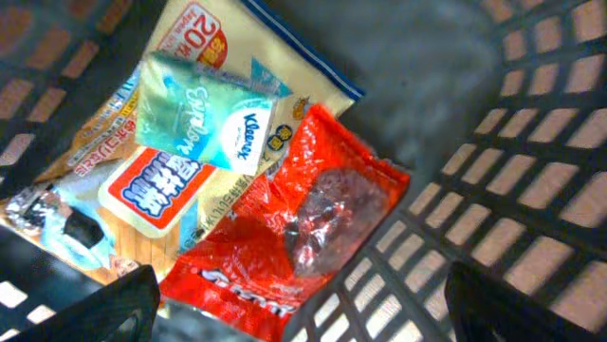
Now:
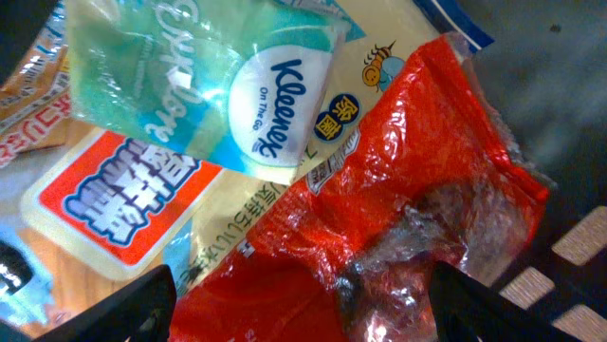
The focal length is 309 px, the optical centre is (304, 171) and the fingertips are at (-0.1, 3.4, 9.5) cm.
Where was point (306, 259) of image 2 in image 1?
[268, 218]
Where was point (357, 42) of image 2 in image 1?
[288, 97]
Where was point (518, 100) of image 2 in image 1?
[389, 124]
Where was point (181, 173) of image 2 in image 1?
[190, 173]
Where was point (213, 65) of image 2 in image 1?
[214, 115]
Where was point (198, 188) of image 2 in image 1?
[201, 181]
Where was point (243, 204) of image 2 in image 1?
[228, 189]
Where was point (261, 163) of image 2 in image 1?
[238, 163]
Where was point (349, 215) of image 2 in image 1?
[288, 192]
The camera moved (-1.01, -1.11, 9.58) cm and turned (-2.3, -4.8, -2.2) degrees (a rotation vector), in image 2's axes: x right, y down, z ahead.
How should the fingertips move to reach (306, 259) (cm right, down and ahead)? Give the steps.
Same point in image 1: (268, 218)
Lens distortion: small
Without the rotation = (268, 218) rotated by (2.3, 4.8, 2.2) degrees = (293, 204)
Parallax in y = 204 − 259 = -55 px
Pixels from centre = 204 − 171 = 33 px
Depth = (focal length × move down − pixels from centre × move ahead) ÷ parallax = (309 × (-1.11) − 33 × 9.58) ÷ (-55) = (-342.99 − 316.14) ÷ (-55) = -659.13 ÷ (-55) = 12.0 cm
Right of the camera = (x − centre x) × depth ÷ focal length = (306 − 304) × 12.0 ÷ 309 = 0.1 cm
Down from the camera = (y − centre y) × depth ÷ focal length = (259 − 171) × 12.0 ÷ 309 = 3.4 cm
Offset = (right, down, depth) − fingertips = (0.1, 3.4, 12.0) − (-0.1, 3.4, 9.5) = (0.2, 0.0, 2.5) cm
If I closed now, would that point be between the fingertips? no
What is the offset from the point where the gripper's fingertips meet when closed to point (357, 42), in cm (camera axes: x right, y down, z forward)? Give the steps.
Same point in image 1: (288, 97)
Lens distortion: small
Without the rotation = (288, 97) rotated by (2.3, 4.8, 2.2) degrees = (317, 84)
Parallax in y = 84 − 42 = 42 px
Pixels from centre = 84 − 171 = -87 px
Depth = (focal length × move down − pixels from centre × move ahead) ÷ parallax = (309 × (-1.11) − (-87) × 9.58) ÷ 42 = (-342.99 − (-833.46)) ÷ 42 = 490.47 ÷ 42 = 11.7 cm
Right of the camera = (x − centre x) × depth ÷ focal length = (357 − 304) × 11.7 ÷ 309 = 2.0 cm
Down from the camera = (y − centre y) × depth ÷ focal length = (42 − 171) × 11.7 ÷ 309 = -4.9 cm
Offset = (right, down, depth) − fingertips = (2.0, -4.9, 11.7) − (-0.1, 3.4, 9.5) = (2.1, -8.3, 2.2) cm
If I closed now, would that point be between the fingertips? no
